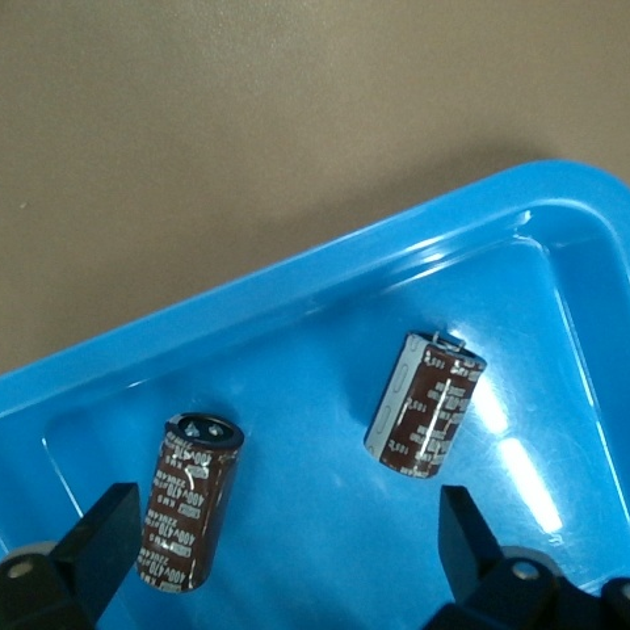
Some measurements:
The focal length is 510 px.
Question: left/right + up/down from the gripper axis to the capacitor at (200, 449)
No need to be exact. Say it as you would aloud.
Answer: Three centimetres to the left, two centimetres up.

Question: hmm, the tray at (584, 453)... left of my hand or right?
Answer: Right.

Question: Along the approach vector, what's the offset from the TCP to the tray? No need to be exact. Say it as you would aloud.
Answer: Four centimetres.

